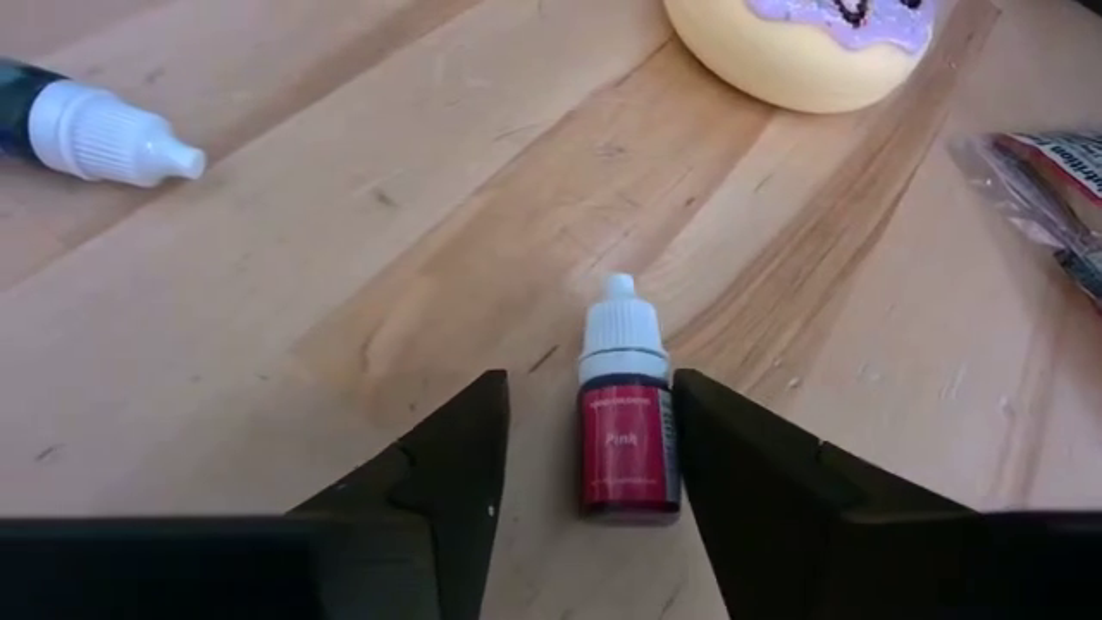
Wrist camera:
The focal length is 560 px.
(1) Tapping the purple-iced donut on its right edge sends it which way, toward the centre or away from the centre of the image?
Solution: toward the centre
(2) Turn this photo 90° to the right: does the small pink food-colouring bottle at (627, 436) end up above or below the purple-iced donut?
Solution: above
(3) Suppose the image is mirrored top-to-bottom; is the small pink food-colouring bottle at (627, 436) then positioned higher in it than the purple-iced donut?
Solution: yes
